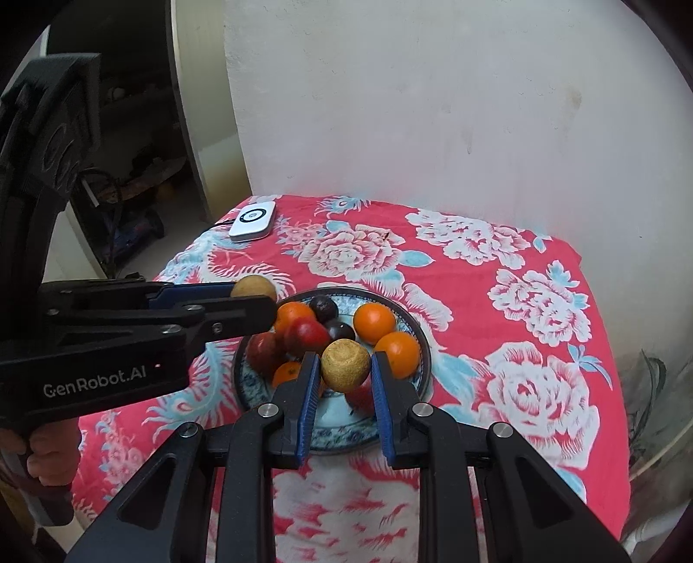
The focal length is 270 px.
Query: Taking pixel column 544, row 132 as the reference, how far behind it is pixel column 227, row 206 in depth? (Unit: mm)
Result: 1206 millimeters
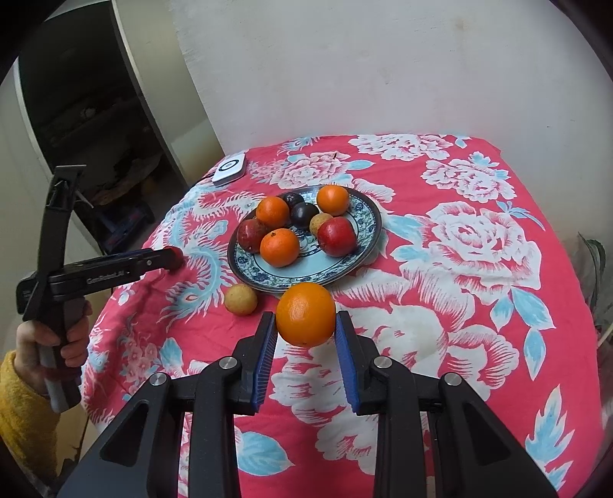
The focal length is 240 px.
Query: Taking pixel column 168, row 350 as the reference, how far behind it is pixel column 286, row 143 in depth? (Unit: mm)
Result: 256 millimeters
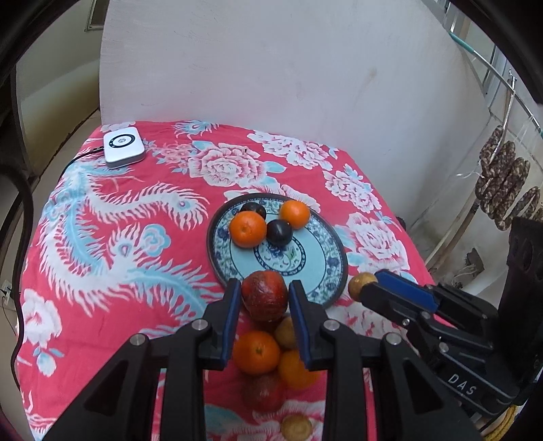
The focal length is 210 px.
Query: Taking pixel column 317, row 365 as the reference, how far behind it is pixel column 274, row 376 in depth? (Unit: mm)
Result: 57 millimeters
